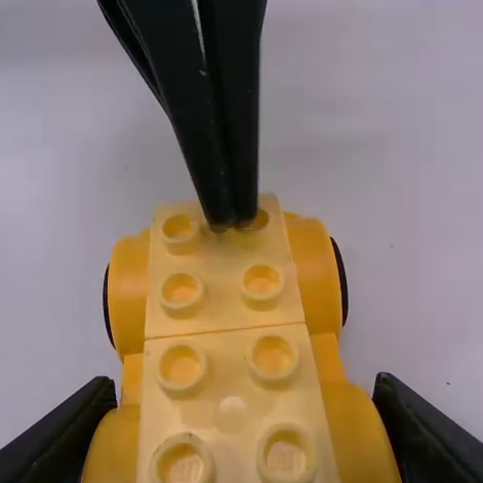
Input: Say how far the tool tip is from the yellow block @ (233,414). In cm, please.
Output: 2.9
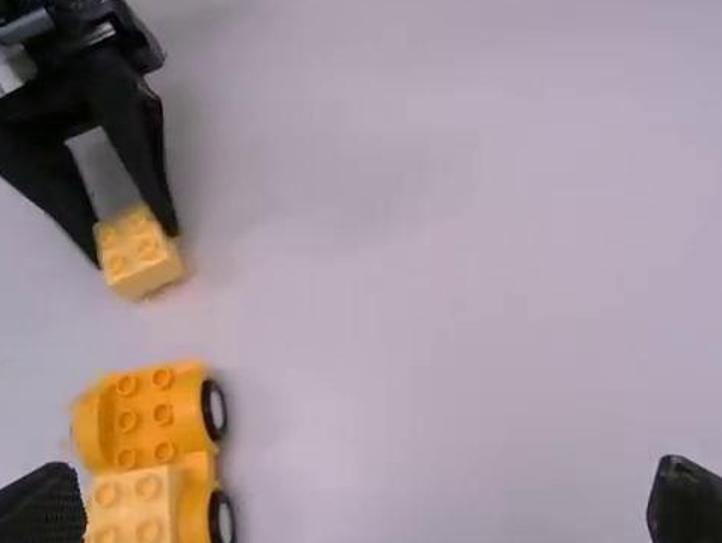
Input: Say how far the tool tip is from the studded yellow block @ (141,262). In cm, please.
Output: 22.1
